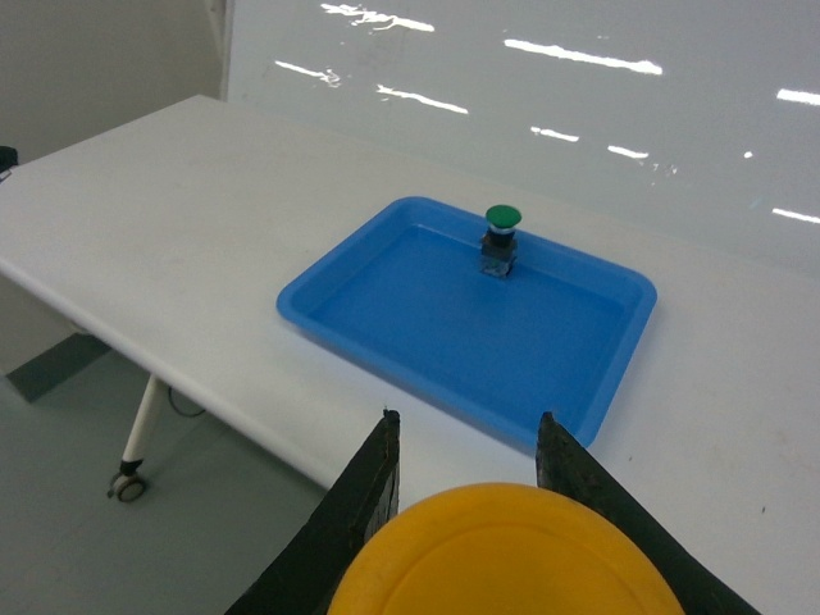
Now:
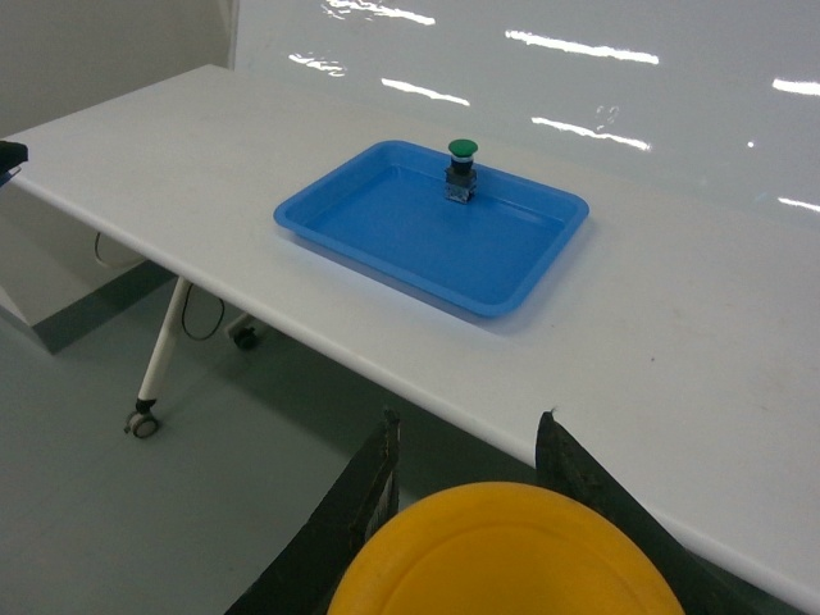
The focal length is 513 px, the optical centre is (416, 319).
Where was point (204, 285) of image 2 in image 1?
[191, 395]
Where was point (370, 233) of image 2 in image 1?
[394, 321]
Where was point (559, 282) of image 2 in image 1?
[629, 391]
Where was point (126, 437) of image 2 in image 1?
[109, 502]
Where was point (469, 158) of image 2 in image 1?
[511, 229]
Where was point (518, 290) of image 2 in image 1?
[588, 416]
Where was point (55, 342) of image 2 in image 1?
[32, 390]
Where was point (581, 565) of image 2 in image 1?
on the gripper
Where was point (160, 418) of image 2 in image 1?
[147, 477]
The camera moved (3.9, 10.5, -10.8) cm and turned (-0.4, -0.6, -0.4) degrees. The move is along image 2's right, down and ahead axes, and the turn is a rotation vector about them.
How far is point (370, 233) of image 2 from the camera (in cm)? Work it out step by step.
In image 1: (394, 321)
Lens distortion: small
Without the rotation = (394, 321) rotated by (0.4, 0.6, 0.4) degrees = (399, 317)
Shift in y = 317 − 233 = 84 px
Pixels from centre = 317 − 319 = -2 px
Depth = (focal length × move down − pixels from centre × move ahead) ÷ shift = (513 × 10.5 − (-2) × (-10.8)) ÷ 84 = (5386.5 − 21.6) ÷ 84 = 5364.9 ÷ 84 = 63.9 cm
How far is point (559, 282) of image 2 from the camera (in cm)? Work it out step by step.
In image 1: (629, 391)
Lens distortion: small
Without the rotation = (629, 391) rotated by (0.4, 0.6, 0.4) degrees = (635, 389)
Shift in y = 389 − 282 = 107 px
Pixels from centre = 389 − 319 = 70 px
Depth = (focal length × move down − pixels from centre × move ahead) ÷ shift = (513 × 10.5 − 70 × (-10.8)) ÷ 107 = (5386.5 − (-756)) ÷ 107 = 6142.5 ÷ 107 = 57.4 cm
